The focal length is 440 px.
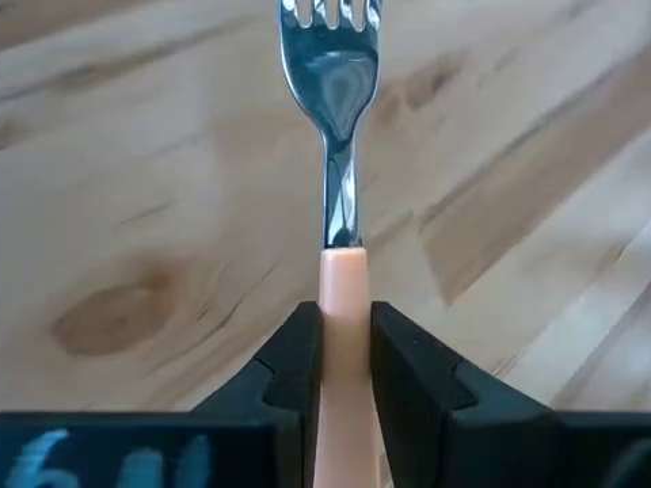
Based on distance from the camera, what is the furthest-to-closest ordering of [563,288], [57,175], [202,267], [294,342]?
1. [563,288]
2. [202,267]
3. [57,175]
4. [294,342]

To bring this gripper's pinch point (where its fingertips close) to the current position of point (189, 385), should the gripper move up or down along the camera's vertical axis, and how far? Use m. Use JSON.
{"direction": "down", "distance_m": 0.021}

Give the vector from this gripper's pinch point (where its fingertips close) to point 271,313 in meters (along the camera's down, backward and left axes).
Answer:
(0.002, -0.026, 0.022)

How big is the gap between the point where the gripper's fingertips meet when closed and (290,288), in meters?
0.034

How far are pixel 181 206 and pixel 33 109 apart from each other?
40 millimetres

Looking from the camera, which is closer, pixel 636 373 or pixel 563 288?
pixel 563 288

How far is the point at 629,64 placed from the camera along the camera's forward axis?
241 mm

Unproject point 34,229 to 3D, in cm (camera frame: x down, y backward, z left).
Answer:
(-0.3, -9.9, 6.8)

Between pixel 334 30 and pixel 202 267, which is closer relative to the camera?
pixel 334 30

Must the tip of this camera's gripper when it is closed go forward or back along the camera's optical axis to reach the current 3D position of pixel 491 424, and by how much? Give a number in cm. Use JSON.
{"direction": "back", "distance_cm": 6.0}

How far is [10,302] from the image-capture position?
0.322 ft

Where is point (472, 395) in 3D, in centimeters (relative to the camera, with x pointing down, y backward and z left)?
(2.2, -6.4, -2.1)

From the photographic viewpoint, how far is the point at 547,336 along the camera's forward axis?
0.222 m

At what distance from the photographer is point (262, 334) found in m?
0.135

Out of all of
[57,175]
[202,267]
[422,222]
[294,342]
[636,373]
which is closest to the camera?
[294,342]

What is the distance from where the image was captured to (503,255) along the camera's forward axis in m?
0.197

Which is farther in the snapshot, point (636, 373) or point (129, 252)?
point (636, 373)

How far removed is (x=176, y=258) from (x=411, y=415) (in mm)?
75

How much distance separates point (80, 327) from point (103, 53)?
6.8cm

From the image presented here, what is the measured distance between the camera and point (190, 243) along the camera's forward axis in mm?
120

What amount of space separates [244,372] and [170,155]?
6.9 cm

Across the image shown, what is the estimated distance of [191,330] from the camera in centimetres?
12.2

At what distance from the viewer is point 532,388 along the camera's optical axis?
0.721 feet

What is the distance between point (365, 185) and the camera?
0.151m

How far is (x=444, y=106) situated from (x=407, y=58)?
0.078 feet

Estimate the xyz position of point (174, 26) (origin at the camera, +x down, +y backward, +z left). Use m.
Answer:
(-0.057, -0.112, 0.039)

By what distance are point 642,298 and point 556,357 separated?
0.311ft
